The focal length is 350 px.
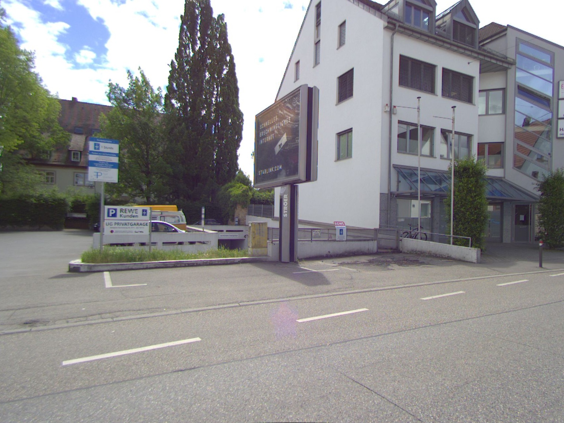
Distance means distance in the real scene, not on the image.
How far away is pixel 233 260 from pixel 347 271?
3.83 m

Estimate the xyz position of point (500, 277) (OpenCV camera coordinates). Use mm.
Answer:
(5692, 1660, 8847)

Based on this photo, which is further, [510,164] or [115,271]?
[510,164]

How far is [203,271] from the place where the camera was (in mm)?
9185

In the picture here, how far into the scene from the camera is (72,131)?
55.4 meters

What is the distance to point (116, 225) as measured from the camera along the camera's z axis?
10.1 meters

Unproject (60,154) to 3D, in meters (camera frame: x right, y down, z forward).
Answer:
(-32.53, -7.99, 52.35)

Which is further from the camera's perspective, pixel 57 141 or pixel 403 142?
pixel 57 141

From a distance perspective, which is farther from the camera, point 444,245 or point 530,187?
point 530,187

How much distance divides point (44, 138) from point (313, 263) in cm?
4708

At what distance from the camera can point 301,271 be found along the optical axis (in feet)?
30.0

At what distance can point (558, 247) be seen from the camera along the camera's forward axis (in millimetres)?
16914

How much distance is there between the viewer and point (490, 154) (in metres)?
21.4

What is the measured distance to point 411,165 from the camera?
1767 cm

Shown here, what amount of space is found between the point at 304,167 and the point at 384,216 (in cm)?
787

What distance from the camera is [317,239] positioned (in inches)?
588

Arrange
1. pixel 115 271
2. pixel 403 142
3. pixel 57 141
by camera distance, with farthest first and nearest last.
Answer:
pixel 57 141
pixel 403 142
pixel 115 271

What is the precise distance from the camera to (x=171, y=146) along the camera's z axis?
127ft

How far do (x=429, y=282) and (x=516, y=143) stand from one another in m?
21.7

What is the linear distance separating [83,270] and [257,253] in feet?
16.9

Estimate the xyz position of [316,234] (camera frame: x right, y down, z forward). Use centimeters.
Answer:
(128, 82, 1294)

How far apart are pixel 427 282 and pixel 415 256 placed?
170 inches

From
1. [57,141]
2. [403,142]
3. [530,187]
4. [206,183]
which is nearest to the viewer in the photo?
[403,142]
